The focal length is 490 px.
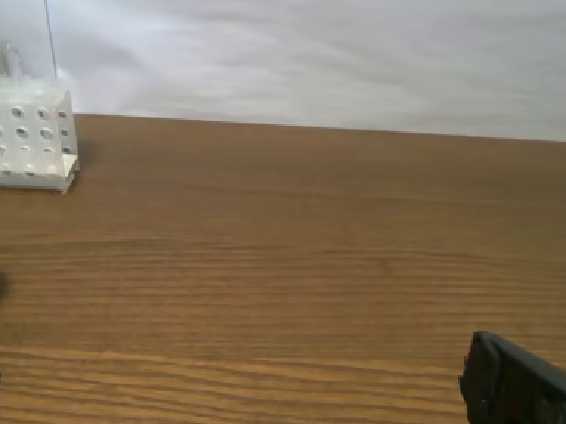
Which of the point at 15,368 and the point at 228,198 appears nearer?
the point at 15,368

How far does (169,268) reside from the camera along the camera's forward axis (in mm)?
373

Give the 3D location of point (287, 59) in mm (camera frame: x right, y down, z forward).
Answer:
(4, -185, 593)

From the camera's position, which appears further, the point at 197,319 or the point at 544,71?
the point at 544,71

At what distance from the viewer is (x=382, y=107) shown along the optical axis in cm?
63.8

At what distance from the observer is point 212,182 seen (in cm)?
49.1

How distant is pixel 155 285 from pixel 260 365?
0.103 metres

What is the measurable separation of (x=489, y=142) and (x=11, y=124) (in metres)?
0.569

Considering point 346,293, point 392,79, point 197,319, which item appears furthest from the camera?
point 392,79

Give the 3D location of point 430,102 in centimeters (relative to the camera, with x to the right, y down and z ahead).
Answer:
(18.6, -14.0, 64.2)

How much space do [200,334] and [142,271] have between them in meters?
0.078

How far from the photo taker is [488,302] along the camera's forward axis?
1.280ft

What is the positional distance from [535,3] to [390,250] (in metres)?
0.369

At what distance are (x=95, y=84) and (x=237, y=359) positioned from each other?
1.406 feet

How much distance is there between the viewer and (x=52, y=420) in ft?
0.831

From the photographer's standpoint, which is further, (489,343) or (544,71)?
(544,71)

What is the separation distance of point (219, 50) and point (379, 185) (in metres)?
0.248

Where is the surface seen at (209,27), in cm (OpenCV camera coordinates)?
(-8.8, -21.7, 56.2)

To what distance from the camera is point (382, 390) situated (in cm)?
30.5

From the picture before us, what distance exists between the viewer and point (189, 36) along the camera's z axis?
22.28 inches

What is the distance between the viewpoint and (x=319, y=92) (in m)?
0.620

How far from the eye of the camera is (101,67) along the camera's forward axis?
1.884 ft

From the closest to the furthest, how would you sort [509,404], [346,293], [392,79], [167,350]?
[509,404] < [167,350] < [346,293] < [392,79]
